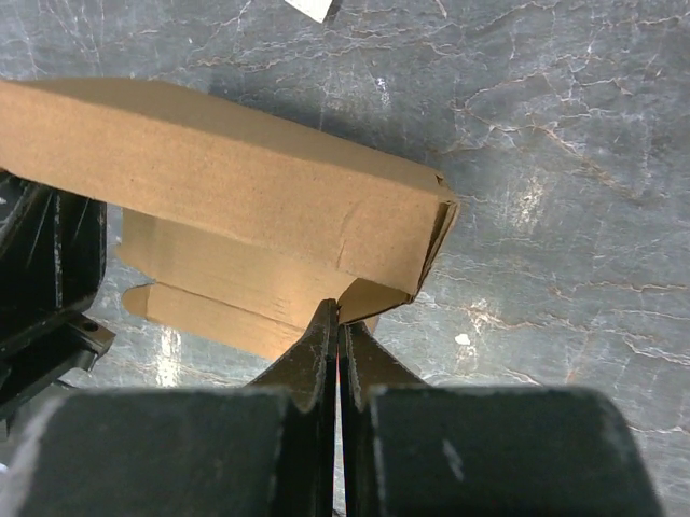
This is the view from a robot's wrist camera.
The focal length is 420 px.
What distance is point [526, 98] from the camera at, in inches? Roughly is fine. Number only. 7
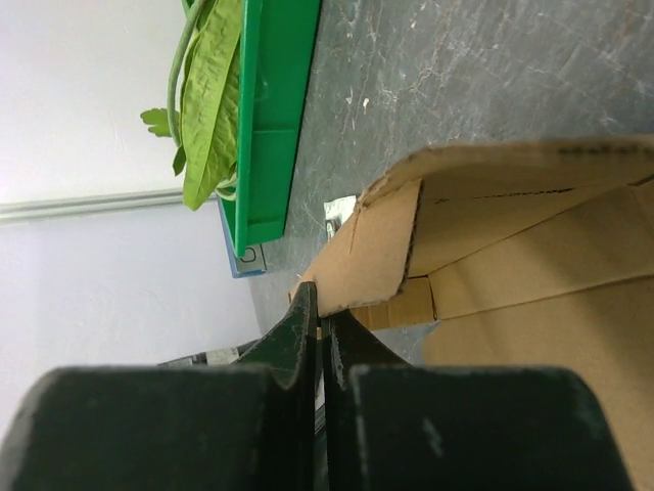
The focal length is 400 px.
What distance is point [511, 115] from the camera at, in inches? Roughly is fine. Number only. 6
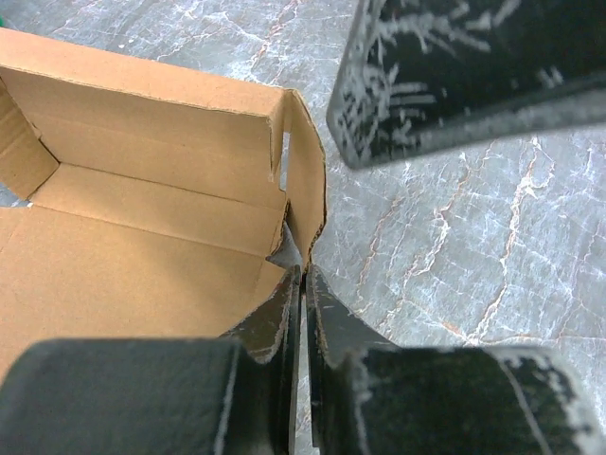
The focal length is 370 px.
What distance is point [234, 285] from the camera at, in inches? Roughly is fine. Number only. 7
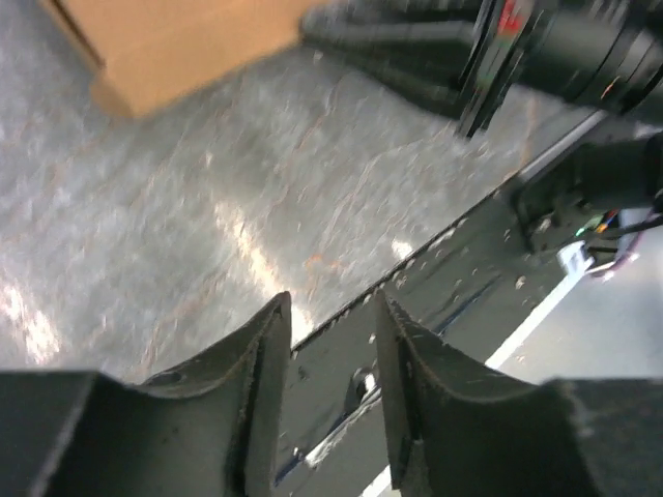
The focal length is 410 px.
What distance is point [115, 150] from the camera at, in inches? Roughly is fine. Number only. 8
